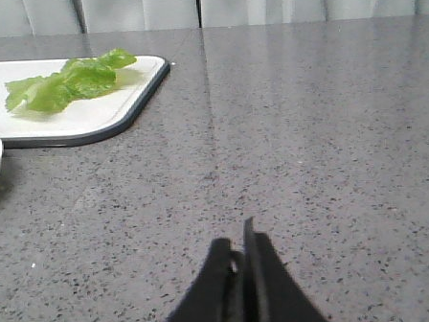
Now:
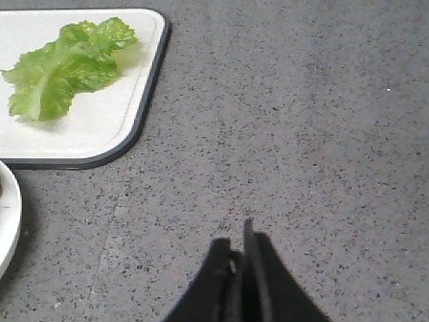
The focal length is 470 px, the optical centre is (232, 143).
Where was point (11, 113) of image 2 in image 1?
[8, 108]
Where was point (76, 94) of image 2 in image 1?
[73, 100]
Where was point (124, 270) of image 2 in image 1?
[100, 209]
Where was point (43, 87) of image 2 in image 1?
[42, 86]
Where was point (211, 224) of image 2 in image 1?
[196, 177]
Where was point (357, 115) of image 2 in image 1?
[346, 107]
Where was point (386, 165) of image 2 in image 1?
[377, 135]
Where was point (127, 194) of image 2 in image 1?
[112, 160]
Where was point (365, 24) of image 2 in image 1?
[351, 60]
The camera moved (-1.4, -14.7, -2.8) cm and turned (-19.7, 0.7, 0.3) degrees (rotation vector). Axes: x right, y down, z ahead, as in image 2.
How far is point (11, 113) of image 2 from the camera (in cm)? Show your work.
Match in image 1: (8, 108)
Lens distortion: small
With the camera's turn undone = (8, 108) rotated by (19.7, -0.7, -0.3) degrees = (-21, -65)
Shift in y = -65 - 113 = -178 px
Pixels from centre = -65 - 143 = -208 px
Depth = (focal length · move down - pixels from centre · move ahead) / shift = (470 · (-14.7) - (-208) · (-2.8)) / (-178) = (-6909 - 582.4) / (-178) = -7491.4 / (-178) = 42.1 cm
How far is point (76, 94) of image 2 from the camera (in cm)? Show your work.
Match in image 1: (73, 100)
Lens distortion: small
With the camera's turn undone = (73, 100) rotated by (19.7, -0.7, -0.3) degrees = (50, -75)
Shift in y = -75 - 94 = -169 px
Pixels from centre = -75 - 143 = -218 px
Depth = (focal length · move down - pixels from centre · move ahead) / shift = (470 · (-14.7) - (-218) · (-2.8)) / (-169) = (-6909 - 610.4) / (-169) = -7519.4 / (-169) = 44.5 cm
